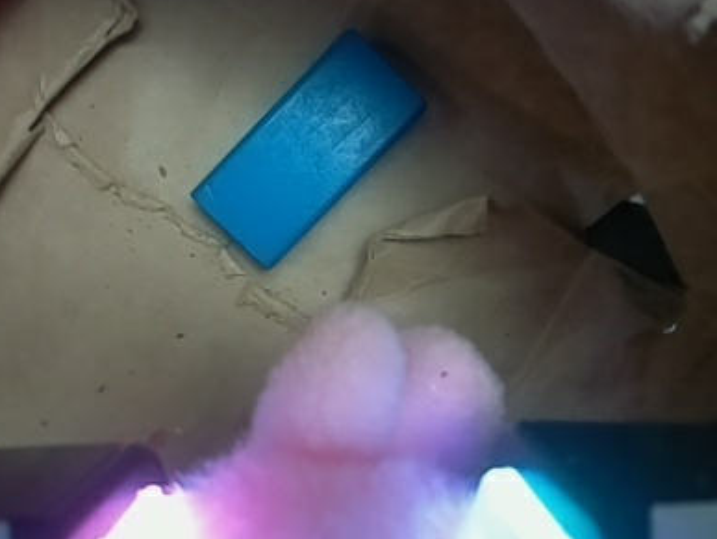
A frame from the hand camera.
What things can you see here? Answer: A block, creased and torn brown paper, fuzzy pinkish gripper tips and bright lights
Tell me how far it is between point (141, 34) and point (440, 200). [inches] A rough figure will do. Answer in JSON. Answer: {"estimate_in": 4}
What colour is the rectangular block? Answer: Bright blue
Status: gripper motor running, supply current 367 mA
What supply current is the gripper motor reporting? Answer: The gripper motor is reporting a supply current of 367 mA.
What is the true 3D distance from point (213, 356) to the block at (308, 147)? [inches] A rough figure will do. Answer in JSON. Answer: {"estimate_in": 3}
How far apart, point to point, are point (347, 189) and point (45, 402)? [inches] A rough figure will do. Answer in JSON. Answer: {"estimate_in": 4}
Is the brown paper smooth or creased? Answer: Creased and torn
